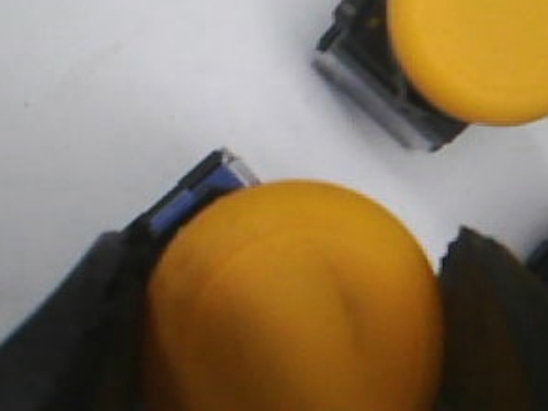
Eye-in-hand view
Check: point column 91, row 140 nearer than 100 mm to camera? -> no
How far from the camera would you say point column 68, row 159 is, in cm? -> Roughly 21.4 cm.
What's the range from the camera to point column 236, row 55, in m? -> The depth is 0.218 m.
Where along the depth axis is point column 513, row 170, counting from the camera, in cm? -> It's about 22.8 cm away.
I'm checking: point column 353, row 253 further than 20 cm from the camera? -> no
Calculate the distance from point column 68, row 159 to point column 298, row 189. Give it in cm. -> Looks like 10.9 cm.
